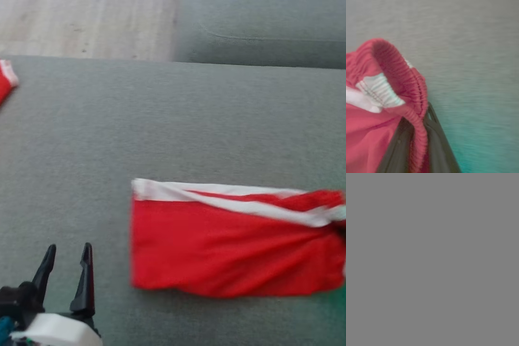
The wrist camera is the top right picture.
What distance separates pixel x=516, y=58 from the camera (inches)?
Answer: Approx. 4.9 in
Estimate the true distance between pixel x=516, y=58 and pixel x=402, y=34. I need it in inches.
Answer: Approx. 5.1 in
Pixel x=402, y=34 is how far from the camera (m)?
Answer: Approx. 0.152 m
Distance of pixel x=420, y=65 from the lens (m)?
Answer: Approx. 0.134 m
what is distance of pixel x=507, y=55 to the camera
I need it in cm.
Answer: Approx. 12.6 cm
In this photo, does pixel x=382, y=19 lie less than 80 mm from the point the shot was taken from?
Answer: No
